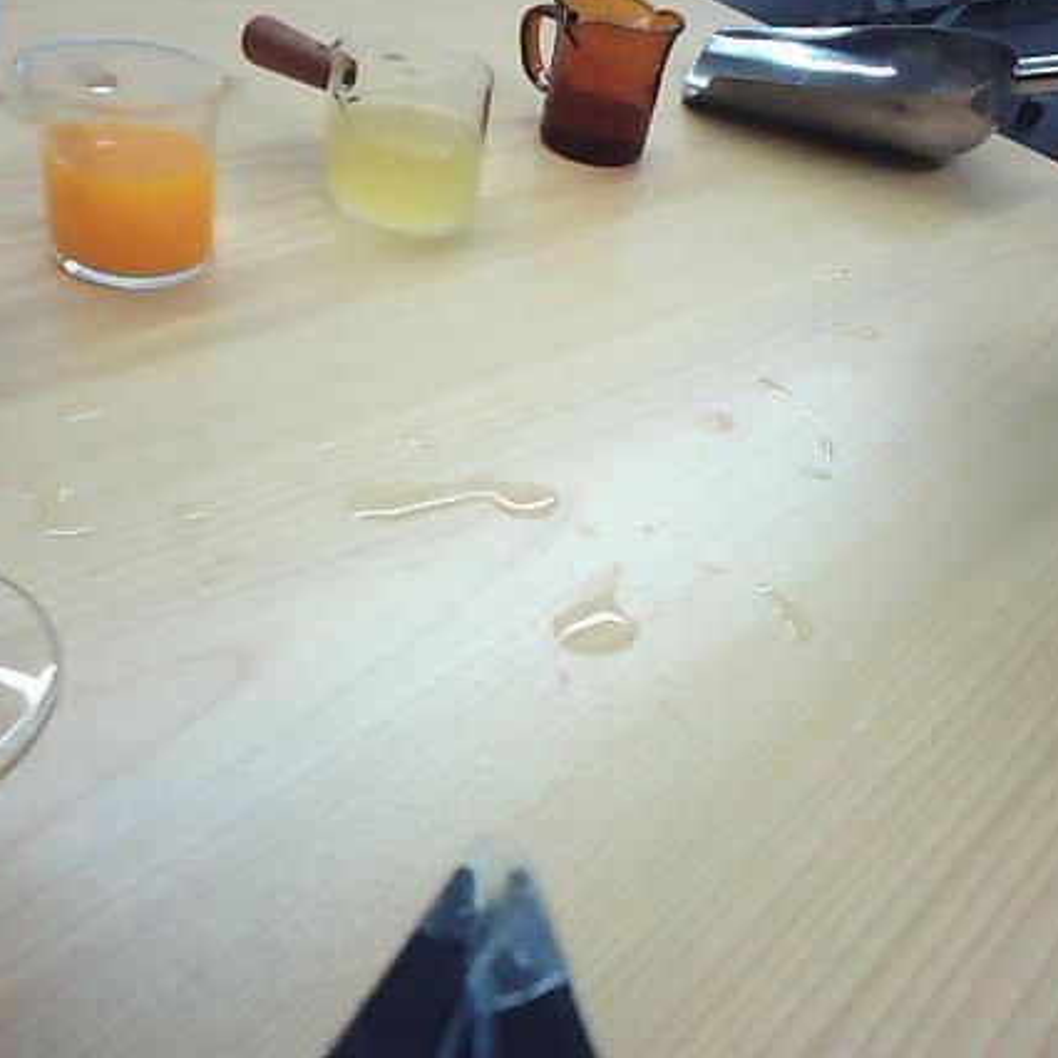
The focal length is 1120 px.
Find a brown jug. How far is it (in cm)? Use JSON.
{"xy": [604, 73], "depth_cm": 48.9}
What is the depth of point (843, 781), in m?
0.264
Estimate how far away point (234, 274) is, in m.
0.383
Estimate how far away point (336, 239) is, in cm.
41.5
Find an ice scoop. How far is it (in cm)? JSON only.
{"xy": [875, 83], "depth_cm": 56.8}
